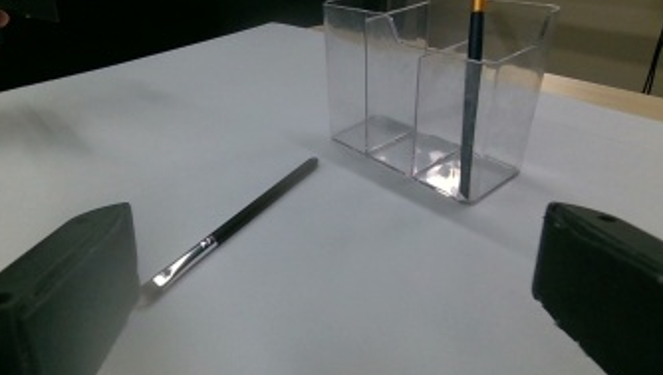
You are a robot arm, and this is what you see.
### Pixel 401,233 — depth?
24.0 cm

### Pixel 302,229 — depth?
24.7 cm

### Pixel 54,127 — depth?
37.9 cm

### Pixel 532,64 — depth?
23.3 cm

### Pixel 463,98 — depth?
22.8 cm

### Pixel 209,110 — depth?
39.6 cm

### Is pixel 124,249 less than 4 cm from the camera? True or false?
false

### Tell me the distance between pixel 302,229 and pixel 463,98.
11.1 cm

